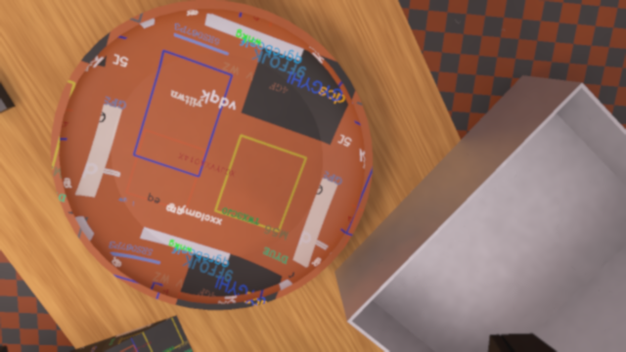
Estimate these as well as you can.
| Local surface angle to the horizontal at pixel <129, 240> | 26 deg |
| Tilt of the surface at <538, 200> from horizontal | 0 deg |
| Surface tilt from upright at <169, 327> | 69 deg |
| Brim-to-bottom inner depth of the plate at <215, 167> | 17 millimeters |
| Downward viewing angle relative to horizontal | 75 deg |
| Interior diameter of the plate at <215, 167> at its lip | 177 millimeters |
